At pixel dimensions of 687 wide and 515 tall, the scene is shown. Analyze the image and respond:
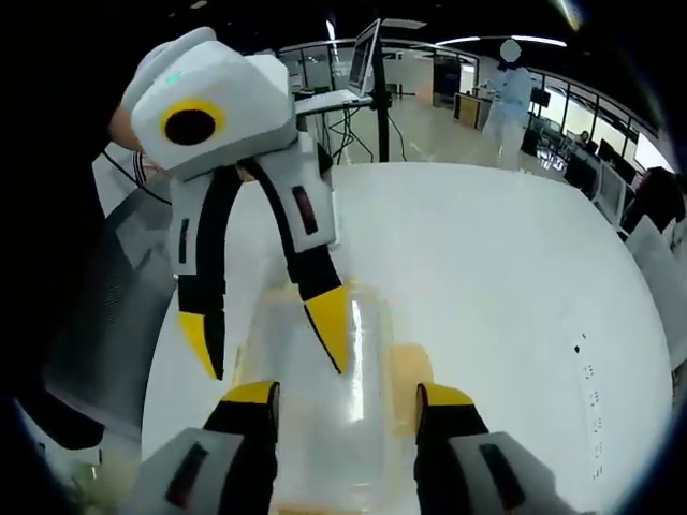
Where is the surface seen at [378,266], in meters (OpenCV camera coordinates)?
(0.042, -0.010, 0.287)

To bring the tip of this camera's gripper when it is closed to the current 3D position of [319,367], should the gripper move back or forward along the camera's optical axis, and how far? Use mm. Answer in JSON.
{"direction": "forward", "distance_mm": 85}

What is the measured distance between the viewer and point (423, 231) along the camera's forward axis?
0.325 m

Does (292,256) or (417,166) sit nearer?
(292,256)

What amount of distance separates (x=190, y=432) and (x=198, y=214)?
109mm

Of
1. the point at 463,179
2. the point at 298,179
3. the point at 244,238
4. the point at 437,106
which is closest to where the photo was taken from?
the point at 298,179

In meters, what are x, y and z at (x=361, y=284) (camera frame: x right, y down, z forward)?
(0.019, 0.013, 0.272)

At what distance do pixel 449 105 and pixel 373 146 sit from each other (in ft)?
10.651

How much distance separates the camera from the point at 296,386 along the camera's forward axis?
7.91 inches

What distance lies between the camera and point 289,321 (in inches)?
9.82

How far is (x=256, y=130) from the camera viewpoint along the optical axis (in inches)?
3.12

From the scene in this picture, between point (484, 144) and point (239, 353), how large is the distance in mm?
3684

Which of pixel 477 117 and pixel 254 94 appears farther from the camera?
pixel 477 117

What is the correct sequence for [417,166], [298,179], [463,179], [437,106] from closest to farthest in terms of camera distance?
[298,179], [463,179], [417,166], [437,106]

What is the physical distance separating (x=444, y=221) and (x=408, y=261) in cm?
11.4

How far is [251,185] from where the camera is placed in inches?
19.05

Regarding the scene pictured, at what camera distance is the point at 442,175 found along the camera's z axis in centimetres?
44.2

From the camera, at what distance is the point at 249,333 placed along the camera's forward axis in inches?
9.55

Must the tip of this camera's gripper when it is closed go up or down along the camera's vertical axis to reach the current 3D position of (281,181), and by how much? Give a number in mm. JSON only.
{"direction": "up", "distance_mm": 103}

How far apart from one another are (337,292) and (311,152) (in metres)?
0.075

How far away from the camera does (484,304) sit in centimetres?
23.6

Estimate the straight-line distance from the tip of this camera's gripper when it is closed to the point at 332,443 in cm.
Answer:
10.7

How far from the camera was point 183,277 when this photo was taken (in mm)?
107

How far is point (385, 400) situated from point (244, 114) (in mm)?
232

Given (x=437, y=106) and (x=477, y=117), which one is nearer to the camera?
(x=477, y=117)

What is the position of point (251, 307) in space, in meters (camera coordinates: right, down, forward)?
(-0.118, 0.042, 0.265)

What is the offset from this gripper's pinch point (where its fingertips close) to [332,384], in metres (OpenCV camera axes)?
(-0.024, 0.052, 0.073)
